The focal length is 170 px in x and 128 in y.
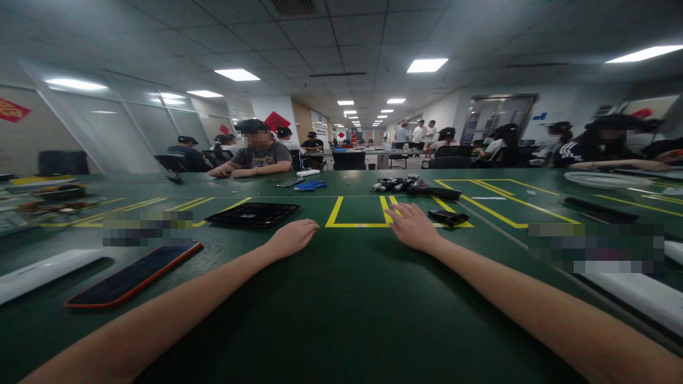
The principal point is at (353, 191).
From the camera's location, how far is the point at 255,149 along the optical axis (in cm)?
146.2

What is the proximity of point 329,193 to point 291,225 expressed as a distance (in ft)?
1.27

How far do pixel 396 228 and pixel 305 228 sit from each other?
0.20m

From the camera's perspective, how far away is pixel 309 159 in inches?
124.55

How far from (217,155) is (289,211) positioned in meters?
3.21

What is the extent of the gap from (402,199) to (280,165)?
102.7cm

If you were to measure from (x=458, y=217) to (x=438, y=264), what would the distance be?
0.670 feet

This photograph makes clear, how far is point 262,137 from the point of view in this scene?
51.33 inches

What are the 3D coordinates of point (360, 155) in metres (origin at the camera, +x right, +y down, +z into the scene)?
(0.091, -0.615, 2.149)

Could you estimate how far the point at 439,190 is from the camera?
638mm

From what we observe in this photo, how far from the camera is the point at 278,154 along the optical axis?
4.603 ft

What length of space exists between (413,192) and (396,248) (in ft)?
1.29

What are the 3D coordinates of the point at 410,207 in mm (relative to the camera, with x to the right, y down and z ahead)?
(136, 51, 395)

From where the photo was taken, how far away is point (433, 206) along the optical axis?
0.58 m

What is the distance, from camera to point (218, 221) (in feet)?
1.65

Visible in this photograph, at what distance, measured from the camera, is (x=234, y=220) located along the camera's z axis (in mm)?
502

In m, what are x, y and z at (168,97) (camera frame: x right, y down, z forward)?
(-5.345, -3.582, 4.773)

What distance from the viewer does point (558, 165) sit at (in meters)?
1.59
